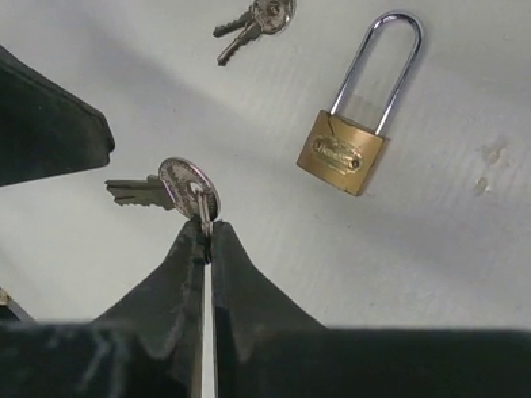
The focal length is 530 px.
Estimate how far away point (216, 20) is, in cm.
25.8
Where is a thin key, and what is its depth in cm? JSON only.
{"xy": [129, 192], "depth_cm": 16.2}
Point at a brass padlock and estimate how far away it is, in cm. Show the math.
Position in the image: (340, 155)
Opposite edges: (327, 181), (405, 13)
Size in pixels = √((405 − 327)² + (181 − 13)²) = 185 px
Actual size ≈ 7.4 cm
Distance = focal length × actual size / size in pixels = 530 × 7.4 / 185 = 21.2 cm
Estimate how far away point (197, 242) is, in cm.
12.6
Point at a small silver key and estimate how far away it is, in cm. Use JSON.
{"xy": [268, 16], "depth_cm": 23.9}
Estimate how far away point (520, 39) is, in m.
0.187
